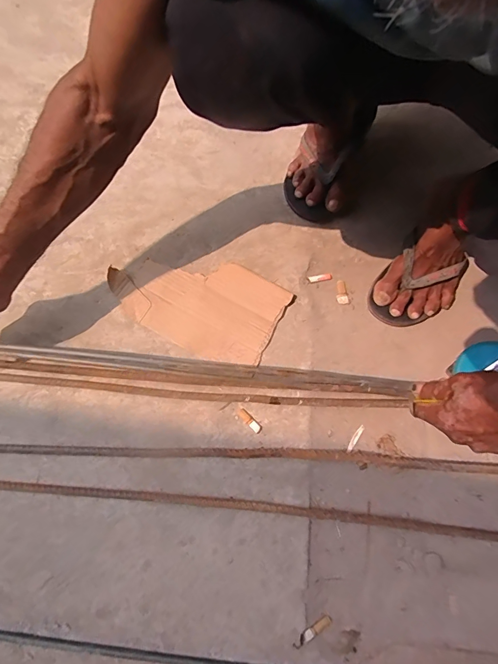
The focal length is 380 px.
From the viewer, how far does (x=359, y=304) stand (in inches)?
23.80

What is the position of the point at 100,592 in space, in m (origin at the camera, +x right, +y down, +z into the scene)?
(-0.191, 0.336, 0.494)

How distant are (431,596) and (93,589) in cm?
44.3

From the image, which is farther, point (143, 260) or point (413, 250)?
point (143, 260)

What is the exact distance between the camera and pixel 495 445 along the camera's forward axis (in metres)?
0.39

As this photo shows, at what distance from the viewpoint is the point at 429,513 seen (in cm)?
52.9

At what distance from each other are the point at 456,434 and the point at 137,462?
0.40 meters

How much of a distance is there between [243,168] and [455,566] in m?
0.69

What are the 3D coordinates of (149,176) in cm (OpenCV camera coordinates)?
(-17.1, -26.8, 65.8)

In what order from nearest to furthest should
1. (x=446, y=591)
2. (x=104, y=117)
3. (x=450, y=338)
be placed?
(x=104, y=117) < (x=446, y=591) < (x=450, y=338)

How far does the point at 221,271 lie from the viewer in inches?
23.82

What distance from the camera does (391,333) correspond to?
0.60m

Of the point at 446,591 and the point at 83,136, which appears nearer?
the point at 83,136

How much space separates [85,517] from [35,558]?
0.08 metres

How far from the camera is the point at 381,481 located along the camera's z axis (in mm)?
542

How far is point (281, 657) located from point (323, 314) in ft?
1.50

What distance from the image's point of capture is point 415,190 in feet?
2.13

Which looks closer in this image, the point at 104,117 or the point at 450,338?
the point at 104,117

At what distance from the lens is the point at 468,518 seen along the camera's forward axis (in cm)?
52.6

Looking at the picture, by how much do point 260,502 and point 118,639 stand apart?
243mm

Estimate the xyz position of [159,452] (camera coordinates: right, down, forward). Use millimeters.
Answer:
(-125, 169, 536)

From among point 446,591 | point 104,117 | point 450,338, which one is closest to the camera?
point 104,117

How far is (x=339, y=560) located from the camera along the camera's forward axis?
0.52 meters
